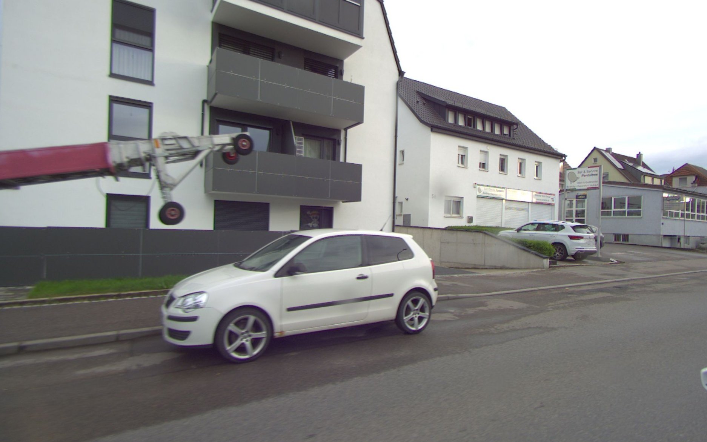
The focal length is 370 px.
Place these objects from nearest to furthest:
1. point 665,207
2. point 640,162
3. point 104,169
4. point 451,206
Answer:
point 104,169
point 451,206
point 665,207
point 640,162

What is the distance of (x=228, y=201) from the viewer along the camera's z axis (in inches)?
510

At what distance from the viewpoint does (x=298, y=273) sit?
4585mm

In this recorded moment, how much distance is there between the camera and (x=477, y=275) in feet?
35.8

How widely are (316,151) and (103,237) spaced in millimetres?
8483

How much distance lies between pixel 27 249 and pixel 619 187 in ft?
121

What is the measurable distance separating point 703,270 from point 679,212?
22825 mm

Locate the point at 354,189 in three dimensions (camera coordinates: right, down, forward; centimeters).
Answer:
(5, -109, 1358)

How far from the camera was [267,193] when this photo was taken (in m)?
12.7

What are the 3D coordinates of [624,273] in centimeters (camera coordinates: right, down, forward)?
(889, 166, 1205)

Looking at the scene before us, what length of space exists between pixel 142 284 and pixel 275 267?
451cm

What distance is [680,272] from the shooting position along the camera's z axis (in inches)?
514

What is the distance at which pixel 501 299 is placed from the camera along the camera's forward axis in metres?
7.81

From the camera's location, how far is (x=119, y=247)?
816 cm

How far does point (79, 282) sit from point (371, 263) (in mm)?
6100

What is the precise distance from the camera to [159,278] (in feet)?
26.1

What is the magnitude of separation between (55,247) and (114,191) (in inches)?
156

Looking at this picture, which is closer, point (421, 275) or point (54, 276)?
point (421, 275)

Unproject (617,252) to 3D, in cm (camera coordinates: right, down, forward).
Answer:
(1377, 158, 1915)

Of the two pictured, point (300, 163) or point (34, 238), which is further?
point (300, 163)

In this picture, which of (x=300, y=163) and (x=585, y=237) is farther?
(x=585, y=237)

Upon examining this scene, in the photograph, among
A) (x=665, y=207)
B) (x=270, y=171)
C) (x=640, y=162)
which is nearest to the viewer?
(x=270, y=171)

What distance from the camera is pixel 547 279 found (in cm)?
1054
